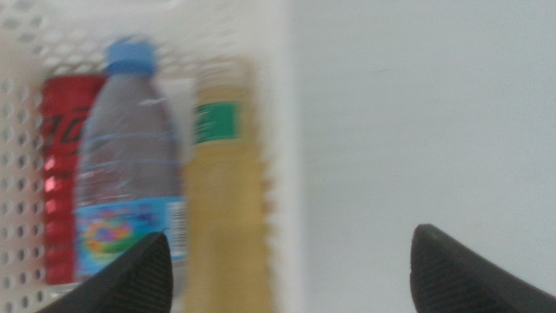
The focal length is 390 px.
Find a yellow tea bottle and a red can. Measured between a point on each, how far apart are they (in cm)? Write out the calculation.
Yellow tea bottle: at (227, 200), depth ≈ 26.0 cm
Red can: at (61, 175), depth ≈ 28.6 cm
Difference in the image plane ≈ 12.4 cm
Depth difference = 28.6 − 26.0 = 2.6 cm
Straight-line distance = √(difference in the image plane² + depth difference²) = √(12.4² + 2.6²) = 12.7 cm
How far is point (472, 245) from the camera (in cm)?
34.0
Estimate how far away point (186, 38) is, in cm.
27.0
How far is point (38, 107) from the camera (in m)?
0.289
